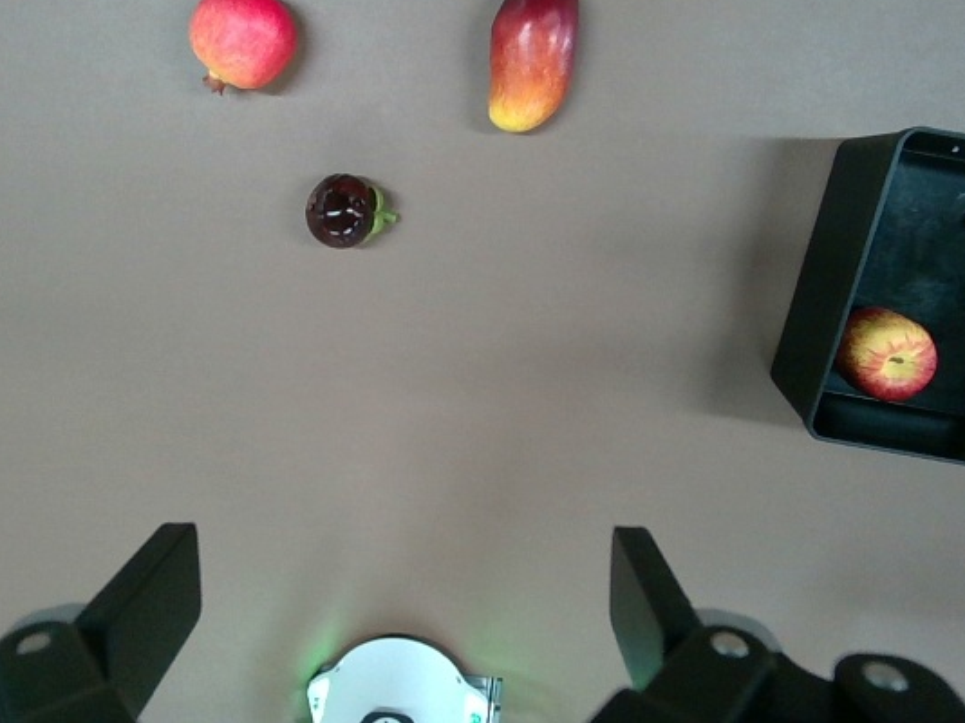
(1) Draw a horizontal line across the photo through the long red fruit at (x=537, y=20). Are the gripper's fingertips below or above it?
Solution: The gripper's fingertips appear below the long red fruit at (x=537, y=20) in the photo.
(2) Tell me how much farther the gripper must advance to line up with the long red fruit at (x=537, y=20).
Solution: Roughly 375 millimeters ahead of the tips.
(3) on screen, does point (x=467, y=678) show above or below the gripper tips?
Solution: Point (x=467, y=678) appears below the gripper tips in the image.
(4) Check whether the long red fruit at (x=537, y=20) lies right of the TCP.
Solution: yes
